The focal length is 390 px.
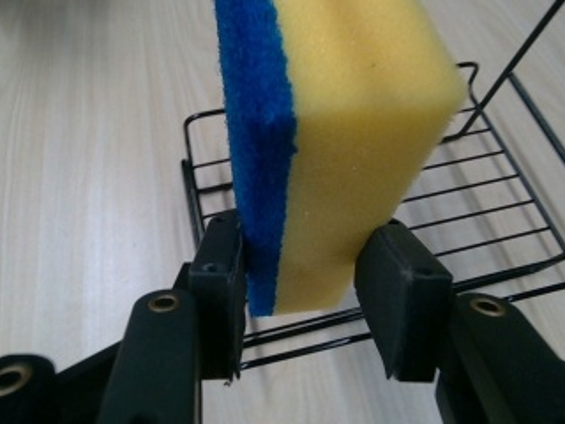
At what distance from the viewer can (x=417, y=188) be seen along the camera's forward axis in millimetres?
271

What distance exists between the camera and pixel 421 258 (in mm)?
76

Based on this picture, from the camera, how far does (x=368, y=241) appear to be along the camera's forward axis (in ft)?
0.289

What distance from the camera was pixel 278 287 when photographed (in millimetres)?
104

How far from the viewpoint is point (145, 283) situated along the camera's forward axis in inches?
9.42

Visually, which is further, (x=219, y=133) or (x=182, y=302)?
(x=219, y=133)

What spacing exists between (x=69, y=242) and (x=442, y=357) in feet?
0.809

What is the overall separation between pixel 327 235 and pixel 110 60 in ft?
1.047

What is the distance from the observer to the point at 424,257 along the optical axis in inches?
3.05

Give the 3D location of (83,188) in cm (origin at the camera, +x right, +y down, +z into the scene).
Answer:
(-14.3, -1.7, 26.8)

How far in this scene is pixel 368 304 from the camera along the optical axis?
90 mm

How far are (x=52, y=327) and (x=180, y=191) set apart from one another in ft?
0.384

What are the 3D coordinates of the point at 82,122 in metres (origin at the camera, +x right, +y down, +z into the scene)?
(-0.158, -0.070, 0.294)

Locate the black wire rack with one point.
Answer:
[528,124]

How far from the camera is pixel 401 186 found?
70mm

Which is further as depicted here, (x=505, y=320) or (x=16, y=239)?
(x=16, y=239)

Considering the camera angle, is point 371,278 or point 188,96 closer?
point 371,278

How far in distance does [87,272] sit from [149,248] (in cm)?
4.2
